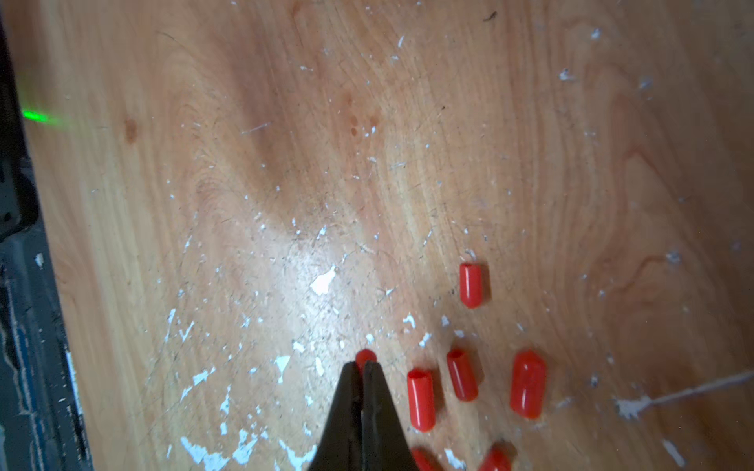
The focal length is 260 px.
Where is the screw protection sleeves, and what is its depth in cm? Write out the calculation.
Position in the image: (470, 285)
Opposite edges: (471, 263), (472, 308)
Apparent size = sqrt((472 - 471)**2 + (308 - 263)**2) = 45 px
Physical size ~ 1.9 cm
Distance = focal length * physical size / apparent size = 260 * 1.9 / 45 = 11.0 cm
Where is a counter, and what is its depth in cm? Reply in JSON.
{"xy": [285, 163], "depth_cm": 15.4}
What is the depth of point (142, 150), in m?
0.187
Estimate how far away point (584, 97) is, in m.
0.112
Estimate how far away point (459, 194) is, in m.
0.126
